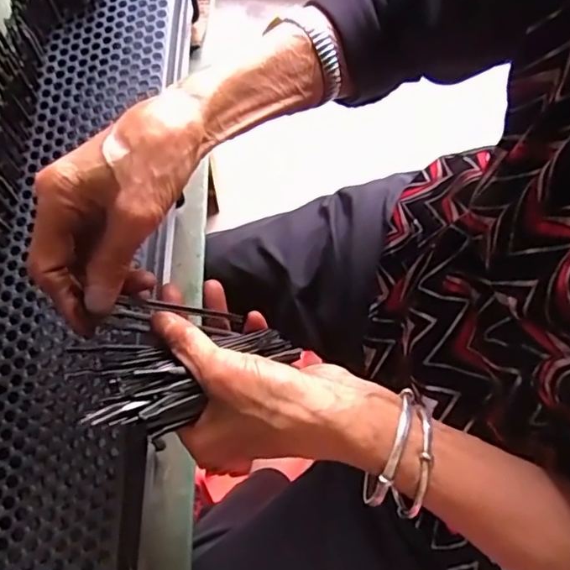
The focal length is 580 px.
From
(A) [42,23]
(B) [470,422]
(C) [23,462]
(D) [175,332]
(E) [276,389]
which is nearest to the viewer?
(E) [276,389]

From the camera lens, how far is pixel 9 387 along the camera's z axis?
38.2 centimetres

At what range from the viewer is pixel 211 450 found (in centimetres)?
31.7

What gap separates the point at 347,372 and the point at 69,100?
1.043 feet

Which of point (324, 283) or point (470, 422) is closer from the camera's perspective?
point (470, 422)

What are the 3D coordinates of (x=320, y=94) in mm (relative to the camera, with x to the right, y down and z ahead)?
(24, -130, 394)

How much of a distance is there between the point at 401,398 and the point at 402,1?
0.845 feet

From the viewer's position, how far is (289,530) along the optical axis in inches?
20.93

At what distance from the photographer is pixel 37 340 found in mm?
393

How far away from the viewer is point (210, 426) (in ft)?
1.04

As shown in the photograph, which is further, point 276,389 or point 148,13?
point 148,13

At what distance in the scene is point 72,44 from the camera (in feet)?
1.56

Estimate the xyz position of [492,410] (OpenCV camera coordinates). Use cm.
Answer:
(14.2, 8.5, 39.4)

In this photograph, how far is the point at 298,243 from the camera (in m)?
0.57

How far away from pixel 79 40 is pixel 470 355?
1.310 feet

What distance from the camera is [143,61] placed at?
18.24 inches

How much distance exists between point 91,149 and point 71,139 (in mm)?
162

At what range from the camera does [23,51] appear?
18.39 inches

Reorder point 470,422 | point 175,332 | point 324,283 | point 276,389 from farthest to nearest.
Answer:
point 324,283 > point 470,422 > point 175,332 > point 276,389

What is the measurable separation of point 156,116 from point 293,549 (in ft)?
1.31

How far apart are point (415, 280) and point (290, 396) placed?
191 mm

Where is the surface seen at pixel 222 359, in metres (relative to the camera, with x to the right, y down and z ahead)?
(-0.033, 0.040, 0.308)
